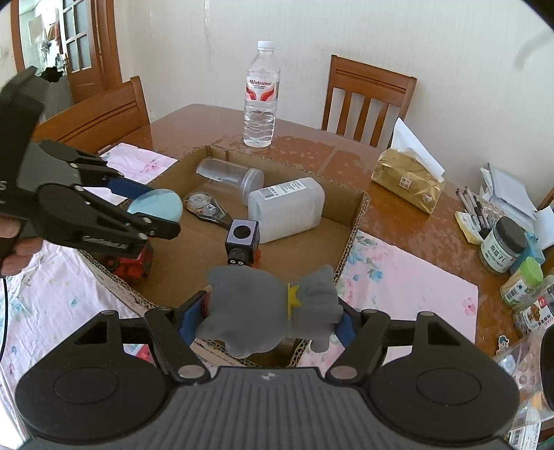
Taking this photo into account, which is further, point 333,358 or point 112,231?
point 333,358

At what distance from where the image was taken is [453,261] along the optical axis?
0.33m

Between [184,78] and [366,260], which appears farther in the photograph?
[184,78]

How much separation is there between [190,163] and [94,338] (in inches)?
12.70

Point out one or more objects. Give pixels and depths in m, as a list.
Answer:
- red toy (134, 265): 0.257 m
- grey plush toy (273, 308): 0.119 m

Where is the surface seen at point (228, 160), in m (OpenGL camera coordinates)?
(-0.059, 0.114, -0.370)

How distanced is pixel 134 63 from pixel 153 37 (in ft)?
1.00

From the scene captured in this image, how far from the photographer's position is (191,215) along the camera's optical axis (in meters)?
0.34

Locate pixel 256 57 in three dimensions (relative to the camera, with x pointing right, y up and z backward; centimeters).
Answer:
(-2.1, 32.8, -38.7)

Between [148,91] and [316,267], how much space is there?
191.1 cm

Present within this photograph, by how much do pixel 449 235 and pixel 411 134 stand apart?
0.602 ft

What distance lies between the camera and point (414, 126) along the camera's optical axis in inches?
37.86

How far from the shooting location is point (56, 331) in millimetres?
221

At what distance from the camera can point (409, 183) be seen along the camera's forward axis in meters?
0.39

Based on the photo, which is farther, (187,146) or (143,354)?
(187,146)

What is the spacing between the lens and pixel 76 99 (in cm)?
172.4

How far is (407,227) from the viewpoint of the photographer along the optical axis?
1.215 ft

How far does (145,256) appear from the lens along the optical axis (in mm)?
266
